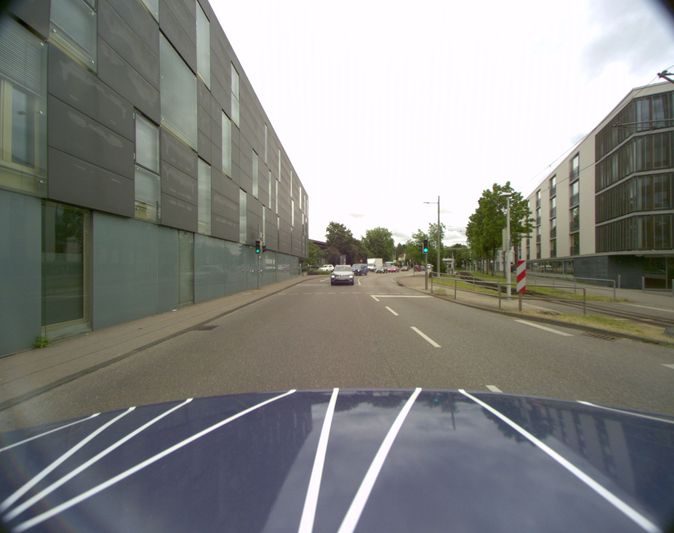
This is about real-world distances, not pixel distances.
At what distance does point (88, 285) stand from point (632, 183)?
29.3 metres

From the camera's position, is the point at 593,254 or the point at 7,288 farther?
the point at 593,254

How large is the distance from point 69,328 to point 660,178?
30.4m

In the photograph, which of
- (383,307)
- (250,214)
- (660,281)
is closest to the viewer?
(383,307)

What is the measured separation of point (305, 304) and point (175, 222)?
18.8ft

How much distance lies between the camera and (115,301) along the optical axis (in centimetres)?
651

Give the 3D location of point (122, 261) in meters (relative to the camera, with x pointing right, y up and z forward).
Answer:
(-5.93, 0.15, 6.72)

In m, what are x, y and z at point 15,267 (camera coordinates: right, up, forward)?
(-6.00, -0.03, 4.53)

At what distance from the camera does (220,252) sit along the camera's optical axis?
1202 centimetres

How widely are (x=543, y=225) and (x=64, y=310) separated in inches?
1872

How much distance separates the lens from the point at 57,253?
6286mm

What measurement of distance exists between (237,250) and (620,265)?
25642 millimetres

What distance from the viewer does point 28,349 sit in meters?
4.69

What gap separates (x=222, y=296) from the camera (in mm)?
12089

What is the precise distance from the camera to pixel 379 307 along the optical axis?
8.72 metres

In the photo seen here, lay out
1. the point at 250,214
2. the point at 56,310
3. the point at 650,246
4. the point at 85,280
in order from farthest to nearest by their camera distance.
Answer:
the point at 650,246
the point at 250,214
the point at 85,280
the point at 56,310

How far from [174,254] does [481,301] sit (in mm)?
12128

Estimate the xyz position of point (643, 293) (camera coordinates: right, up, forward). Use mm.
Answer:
(17143, -1504, 13696)

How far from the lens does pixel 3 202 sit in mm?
4375

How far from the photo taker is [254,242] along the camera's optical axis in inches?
633

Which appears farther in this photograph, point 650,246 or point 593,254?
point 593,254

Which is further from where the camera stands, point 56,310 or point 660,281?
point 660,281

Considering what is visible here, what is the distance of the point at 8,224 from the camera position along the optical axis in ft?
14.6
